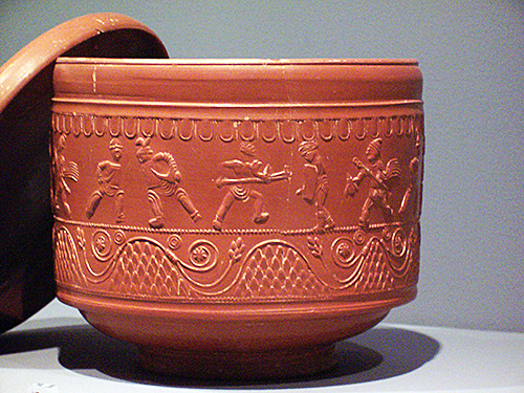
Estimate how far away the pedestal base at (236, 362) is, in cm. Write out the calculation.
Endpoints: (142, 365), (337, 362)
Physical span ≈ 11.0 cm
Span in pixels = √((337 − 142)² + (365 − 362)²) = 195 px
Focal length ≈ 2000 px
Distance = focal length × physical span / span in pixels = 2000 × 11.0 / 195 = 112.8 cm
